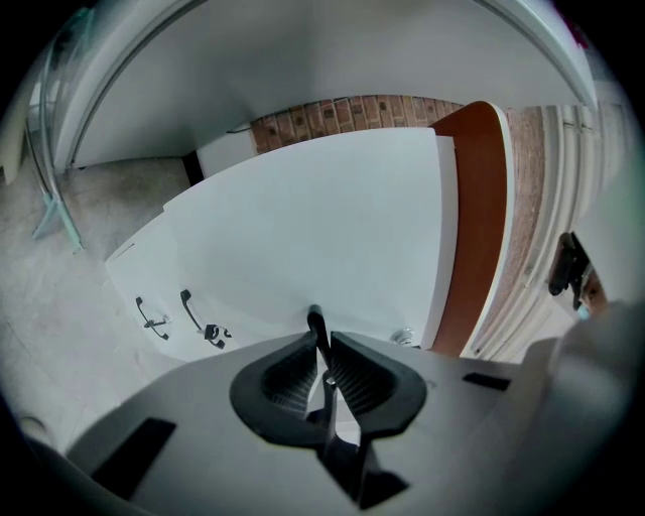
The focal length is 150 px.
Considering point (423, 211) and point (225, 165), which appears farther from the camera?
point (225, 165)

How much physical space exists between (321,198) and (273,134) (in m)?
0.65

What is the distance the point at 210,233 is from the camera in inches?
5.56

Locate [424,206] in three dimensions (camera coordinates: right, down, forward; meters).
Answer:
(0.103, -0.052, 0.133)

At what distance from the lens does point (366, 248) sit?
0.14m

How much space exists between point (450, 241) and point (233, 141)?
792 mm

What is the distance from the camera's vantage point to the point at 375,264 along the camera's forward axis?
0.15 meters

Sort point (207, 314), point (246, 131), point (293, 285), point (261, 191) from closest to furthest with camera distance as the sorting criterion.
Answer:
point (261, 191) → point (293, 285) → point (207, 314) → point (246, 131)

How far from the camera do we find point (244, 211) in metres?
0.13

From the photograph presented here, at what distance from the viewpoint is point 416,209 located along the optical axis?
13.4cm

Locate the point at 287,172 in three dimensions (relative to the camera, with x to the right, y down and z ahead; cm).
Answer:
(-3.2, -7.5, 12.4)

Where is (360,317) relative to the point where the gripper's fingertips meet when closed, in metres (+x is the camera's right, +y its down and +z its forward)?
(0.036, 0.019, 0.061)

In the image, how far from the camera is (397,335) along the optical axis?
18.9 centimetres

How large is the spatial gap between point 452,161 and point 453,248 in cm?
9.8

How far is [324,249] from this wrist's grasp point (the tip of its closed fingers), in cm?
7.0

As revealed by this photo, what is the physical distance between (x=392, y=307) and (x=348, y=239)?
3.96 inches

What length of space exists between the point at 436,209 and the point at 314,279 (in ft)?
0.49

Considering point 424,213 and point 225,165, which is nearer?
point 424,213

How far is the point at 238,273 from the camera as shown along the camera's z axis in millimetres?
154

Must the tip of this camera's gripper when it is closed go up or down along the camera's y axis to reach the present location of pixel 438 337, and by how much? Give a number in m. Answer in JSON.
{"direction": "down", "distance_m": 0.081}

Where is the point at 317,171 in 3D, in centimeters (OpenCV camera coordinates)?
(-0.5, -7.5, 12.4)

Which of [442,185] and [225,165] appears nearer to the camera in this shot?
[442,185]

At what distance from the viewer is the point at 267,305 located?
0.541 feet

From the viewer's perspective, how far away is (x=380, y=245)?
0.14m

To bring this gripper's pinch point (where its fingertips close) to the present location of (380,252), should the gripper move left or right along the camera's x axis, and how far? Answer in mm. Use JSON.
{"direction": "right", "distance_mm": 49}

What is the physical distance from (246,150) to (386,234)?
694 mm

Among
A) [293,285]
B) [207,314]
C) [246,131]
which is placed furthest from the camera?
[246,131]
